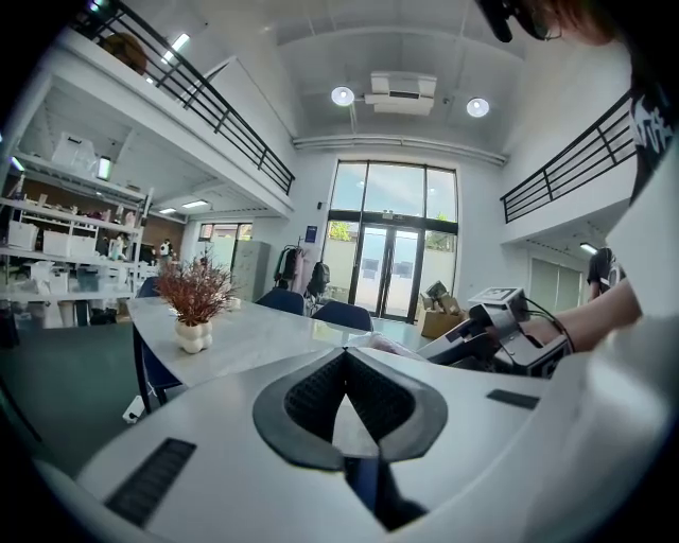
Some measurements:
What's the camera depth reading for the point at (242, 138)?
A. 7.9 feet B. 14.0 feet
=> A
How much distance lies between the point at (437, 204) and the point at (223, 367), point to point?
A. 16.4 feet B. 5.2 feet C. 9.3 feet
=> A
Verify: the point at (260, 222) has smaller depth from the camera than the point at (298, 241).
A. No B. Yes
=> A
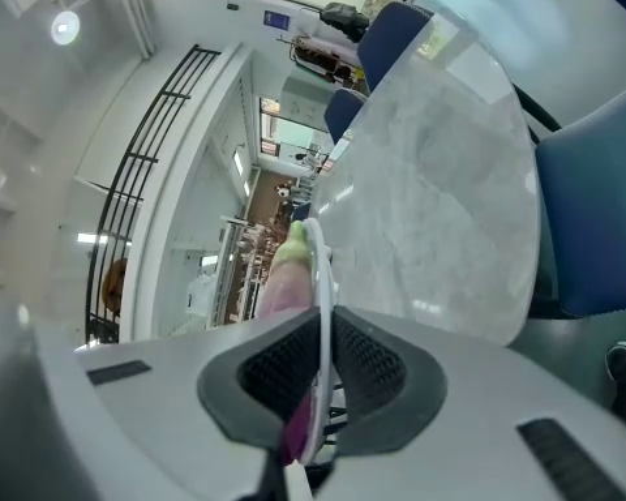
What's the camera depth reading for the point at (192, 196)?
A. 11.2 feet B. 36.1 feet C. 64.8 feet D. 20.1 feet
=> A
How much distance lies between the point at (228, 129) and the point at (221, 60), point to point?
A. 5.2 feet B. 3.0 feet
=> A
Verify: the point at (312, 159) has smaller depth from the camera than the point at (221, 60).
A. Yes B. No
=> B
